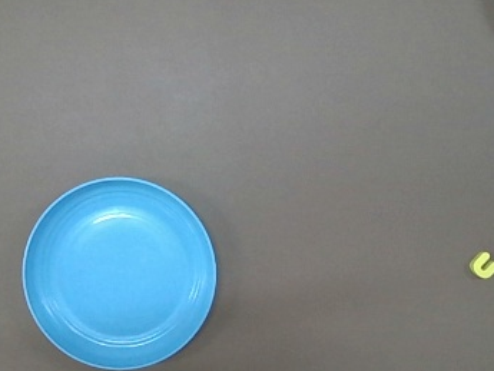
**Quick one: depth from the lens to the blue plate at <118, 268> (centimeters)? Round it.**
58 centimeters

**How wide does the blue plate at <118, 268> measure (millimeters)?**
196 millimeters

